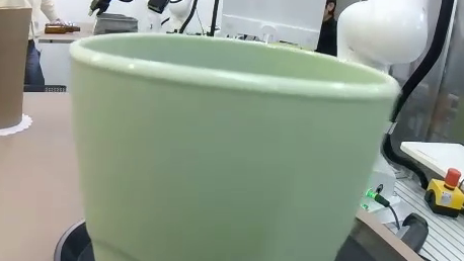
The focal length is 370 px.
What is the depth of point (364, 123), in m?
0.061
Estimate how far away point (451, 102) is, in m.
2.444
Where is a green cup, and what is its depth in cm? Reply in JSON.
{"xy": [225, 209], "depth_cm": 6.1}
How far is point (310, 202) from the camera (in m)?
0.065
